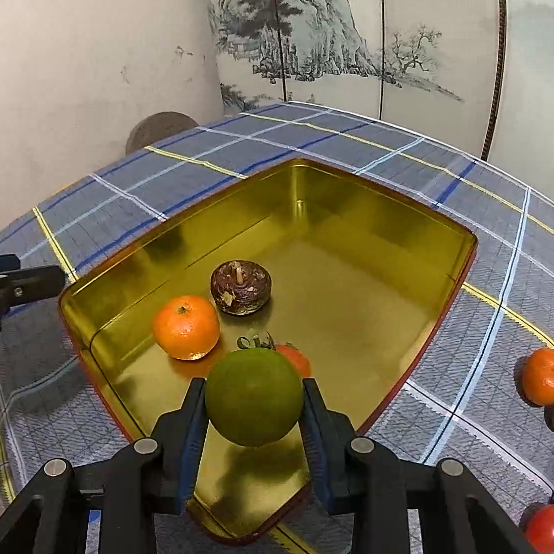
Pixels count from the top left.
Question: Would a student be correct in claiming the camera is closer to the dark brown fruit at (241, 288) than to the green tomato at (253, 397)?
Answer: no

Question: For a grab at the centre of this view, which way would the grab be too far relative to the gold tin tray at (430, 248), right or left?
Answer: left

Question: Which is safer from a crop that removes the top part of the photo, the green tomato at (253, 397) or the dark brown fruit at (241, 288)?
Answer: the green tomato

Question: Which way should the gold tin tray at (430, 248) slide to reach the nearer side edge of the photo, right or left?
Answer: right

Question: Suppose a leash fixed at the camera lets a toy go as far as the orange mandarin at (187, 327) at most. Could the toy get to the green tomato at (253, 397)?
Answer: yes

